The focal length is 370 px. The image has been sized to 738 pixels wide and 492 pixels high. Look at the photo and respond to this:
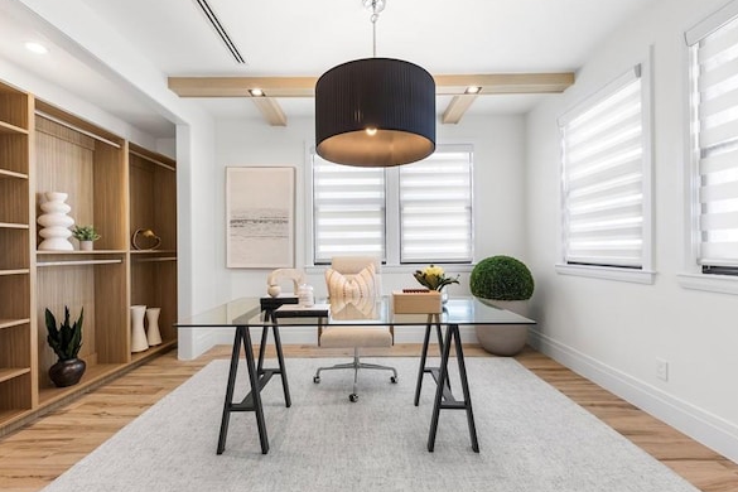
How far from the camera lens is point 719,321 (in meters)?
2.01

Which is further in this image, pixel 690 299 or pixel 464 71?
pixel 464 71

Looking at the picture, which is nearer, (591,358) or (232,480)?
(232,480)

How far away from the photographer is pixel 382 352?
3.93 metres

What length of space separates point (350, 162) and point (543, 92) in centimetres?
236

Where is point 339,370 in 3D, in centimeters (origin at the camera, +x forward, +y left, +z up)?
(337, 27, -113)

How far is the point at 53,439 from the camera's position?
216 centimetres

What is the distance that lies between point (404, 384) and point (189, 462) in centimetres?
163

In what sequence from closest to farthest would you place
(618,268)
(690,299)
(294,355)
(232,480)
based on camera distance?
(232,480) → (690,299) → (618,268) → (294,355)

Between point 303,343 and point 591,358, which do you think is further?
point 303,343

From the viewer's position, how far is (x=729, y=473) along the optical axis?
1.82 m

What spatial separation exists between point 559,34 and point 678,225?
1.61 m

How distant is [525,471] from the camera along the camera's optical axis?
5.99ft

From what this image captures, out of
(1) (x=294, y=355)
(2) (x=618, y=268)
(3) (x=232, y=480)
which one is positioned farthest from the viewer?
(1) (x=294, y=355)

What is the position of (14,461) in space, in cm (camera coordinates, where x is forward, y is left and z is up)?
(193, 188, -114)

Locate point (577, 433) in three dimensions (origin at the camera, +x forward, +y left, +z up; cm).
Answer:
(220, -122, -110)

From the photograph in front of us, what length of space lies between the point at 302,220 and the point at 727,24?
368 cm

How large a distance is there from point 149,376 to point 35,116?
7.48 ft

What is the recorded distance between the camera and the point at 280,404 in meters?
2.61

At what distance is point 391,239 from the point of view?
4.41m

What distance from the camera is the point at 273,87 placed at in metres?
3.38

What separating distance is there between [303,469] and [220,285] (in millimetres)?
2960

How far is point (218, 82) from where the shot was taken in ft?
11.1
